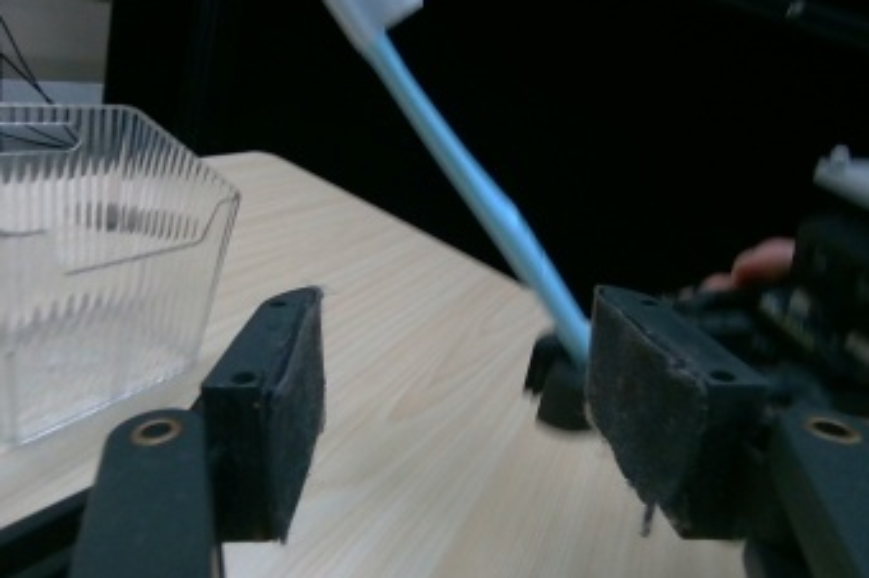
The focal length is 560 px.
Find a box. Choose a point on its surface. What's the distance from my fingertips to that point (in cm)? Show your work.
Where the fingertips would meet: pixel (462, 324), depth ≈ 11.4 cm
Box: pixel (54, 255), depth ≈ 19.5 cm
Forward = object depth - fingertip depth = 19.5 - 11.4 = 8.1 cm
Right of the fingertips ≈ -13.7 cm
Down from the fingertips ≈ -1.9 cm
Total distance = √(forward² + right² + down²) = √(8.1² + (-13.7)² + (-1.9)²) = 16.0 cm
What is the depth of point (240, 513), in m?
0.074
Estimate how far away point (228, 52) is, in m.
1.205
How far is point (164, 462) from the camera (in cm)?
6.2
